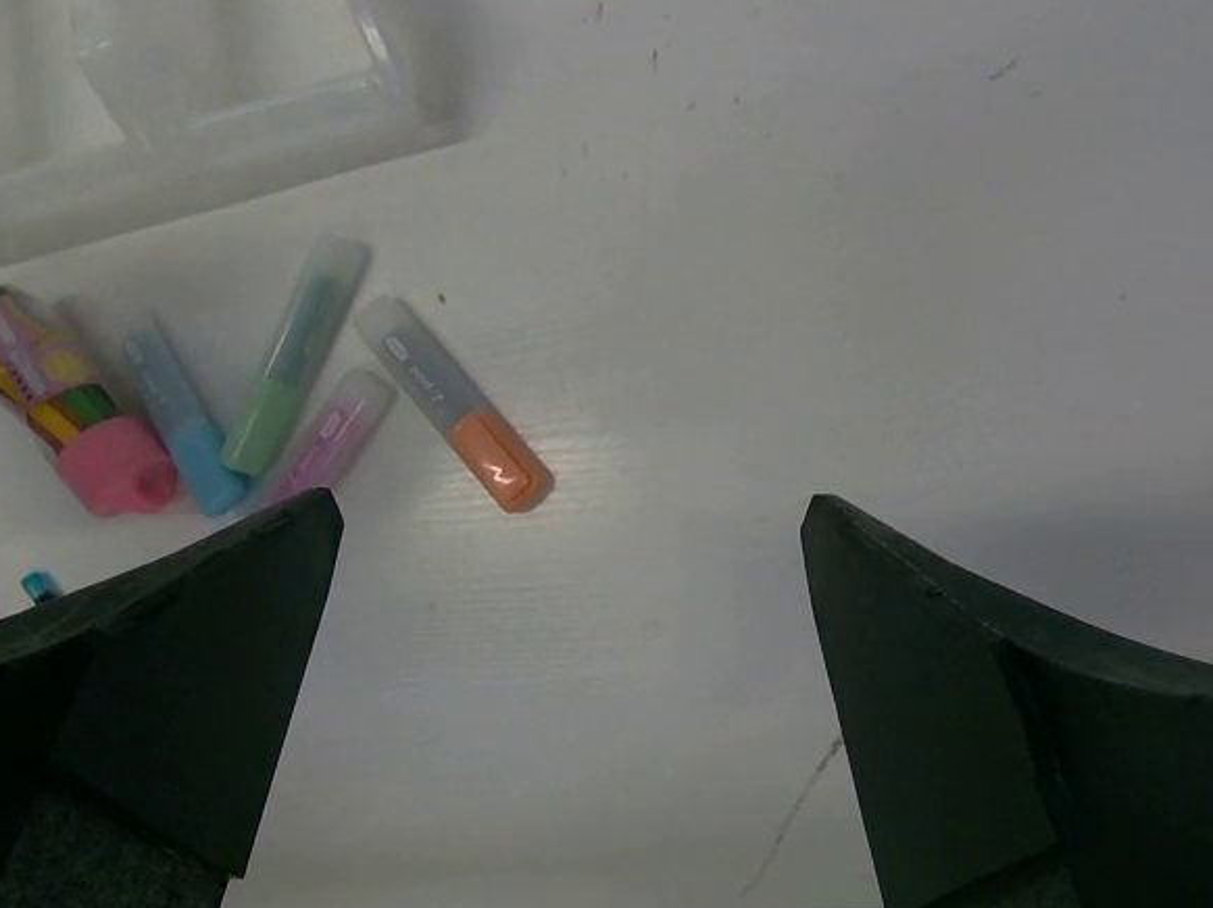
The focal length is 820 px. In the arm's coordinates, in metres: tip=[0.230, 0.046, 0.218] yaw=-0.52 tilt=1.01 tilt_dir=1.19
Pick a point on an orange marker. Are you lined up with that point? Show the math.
Orange marker: pixel (507, 467)
Going straight down, the gripper lands at: (692, 513)
Error right in the picture ≈ -0.077 m
Error up in the picture ≈ 0.019 m
Picture right, in the arm's axes = (cos(yaw), sin(yaw)) = (cos(-0.52), sin(-0.52)) = (0.868, -0.497)
Picture up, in the arm's axes = (-sin(yaw), cos(yaw)) = (0.497, 0.868)
Move = error right × picture right + error up × picture up = -0.077 × (0.868, -0.497) + 0.019 × (0.497, 0.868) = (-0.057, 0.055) m
Target = tip + move = (0.230, 0.046) + (-0.057, 0.055) = (0.173, 0.101) m
Distance to move = √((-0.057)² + 0.055²) = 0.079 m
Lined up (within 0.02 m)? 0.079 ≥ 0.02, so no
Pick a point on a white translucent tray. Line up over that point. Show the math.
White translucent tray: pixel (128, 71)
Going straight down, the gripper lands at: (692, 513)
Error right in the picture ≈ -0.225 m
Error up in the picture ≈ 0.184 m
Picture right, in the arm's axes = (cos(yaw), sin(yaw)) = (cos(-0.52), sin(-0.52)) = (0.868, -0.497)
Picture up, in the arm's axes = (-sin(yaw), cos(yaw)) = (0.497, 0.868)
Move = error right × picture right + error up × picture up = -0.225 × (0.868, -0.497) + 0.184 × (0.497, 0.868) = (-0.104, 0.272) m
Target = tip + move = (0.230, 0.046) + (-0.104, 0.272) = (0.126, 0.318) m
Distance to move = √((-0.104)² + 0.272²) = 0.291 m
Lined up already (within 0.02 m)? 0.291 ≥ 0.02, so no
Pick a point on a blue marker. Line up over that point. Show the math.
Blue marker: pixel (188, 430)
Going straight down, the gripper lands at: (692, 513)
Error right in the picture ≈ -0.233 m
Error up in the picture ≈ 0.038 m
Picture right, in the arm's axes = (cos(yaw), sin(yaw)) = (cos(-0.52), sin(-0.52)) = (0.868, -0.497)
Picture up, in the arm's axes = (-sin(yaw), cos(yaw)) = (0.497, 0.868)
Move = error right × picture right + error up × picture up = -0.233 × (0.868, -0.497) + 0.038 × (0.497, 0.868) = (-0.183, 0.149) m
Target = tip + move = (0.230, 0.046) + (-0.183, 0.149) = (0.047, 0.195) m
Distance to move = √((-0.183)² + 0.149²) = 0.236 m
Lined up already (within 0.02 m)? 0.236 ≥ 0.02, so no
